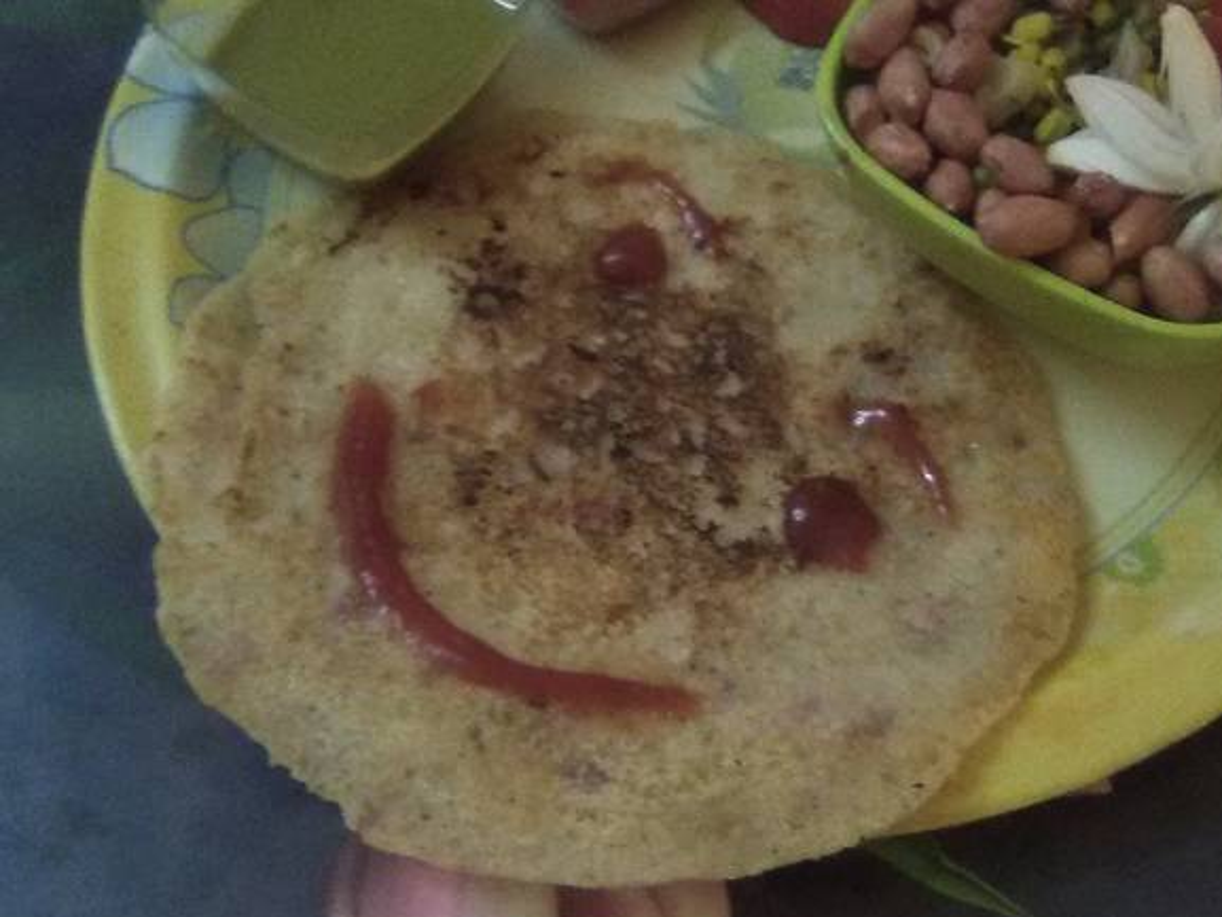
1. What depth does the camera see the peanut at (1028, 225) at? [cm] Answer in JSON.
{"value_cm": 38.3}
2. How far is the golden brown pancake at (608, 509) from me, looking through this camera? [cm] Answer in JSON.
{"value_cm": 40.3}
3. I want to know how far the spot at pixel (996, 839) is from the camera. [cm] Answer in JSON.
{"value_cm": 40.4}
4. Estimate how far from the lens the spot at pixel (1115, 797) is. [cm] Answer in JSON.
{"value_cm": 40.7}
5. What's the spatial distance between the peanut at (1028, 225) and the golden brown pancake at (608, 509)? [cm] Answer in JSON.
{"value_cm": 8.1}
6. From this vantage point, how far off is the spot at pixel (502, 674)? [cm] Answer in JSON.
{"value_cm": 39.0}
